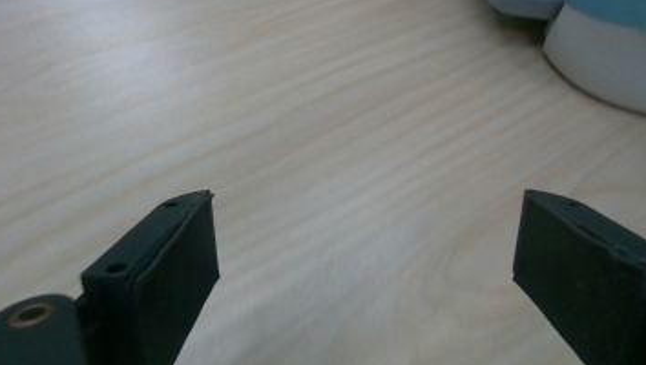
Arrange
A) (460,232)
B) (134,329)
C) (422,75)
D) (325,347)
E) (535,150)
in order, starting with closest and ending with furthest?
(134,329) → (325,347) → (460,232) → (535,150) → (422,75)

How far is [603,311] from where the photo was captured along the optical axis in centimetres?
6.8

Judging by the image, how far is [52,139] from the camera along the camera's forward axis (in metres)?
0.176

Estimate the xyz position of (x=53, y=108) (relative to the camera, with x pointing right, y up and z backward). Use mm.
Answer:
(-123, 34, -184)

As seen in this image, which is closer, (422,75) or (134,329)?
(134,329)

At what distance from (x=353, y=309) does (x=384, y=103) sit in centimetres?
10.2

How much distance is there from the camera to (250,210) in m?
0.164

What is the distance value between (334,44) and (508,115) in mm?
98

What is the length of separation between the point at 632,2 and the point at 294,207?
0.580 ft

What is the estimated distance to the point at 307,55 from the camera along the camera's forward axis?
8.25 inches

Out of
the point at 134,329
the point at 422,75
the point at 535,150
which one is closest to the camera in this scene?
the point at 134,329

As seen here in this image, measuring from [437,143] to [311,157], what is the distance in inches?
2.36

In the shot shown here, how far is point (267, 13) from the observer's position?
8.85 inches

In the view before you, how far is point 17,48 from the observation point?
20.1cm

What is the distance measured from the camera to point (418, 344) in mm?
140

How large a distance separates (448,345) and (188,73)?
0.169 m

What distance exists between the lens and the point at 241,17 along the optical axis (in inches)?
8.74

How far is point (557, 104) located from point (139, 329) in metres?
0.214

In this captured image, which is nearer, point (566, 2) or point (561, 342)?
point (561, 342)

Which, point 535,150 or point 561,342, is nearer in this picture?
point 561,342

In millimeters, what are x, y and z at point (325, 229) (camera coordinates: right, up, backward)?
(1, -19, -161)

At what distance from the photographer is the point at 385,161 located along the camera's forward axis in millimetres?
179

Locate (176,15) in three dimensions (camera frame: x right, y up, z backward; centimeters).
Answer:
(-8.1, 9.2, -22.0)
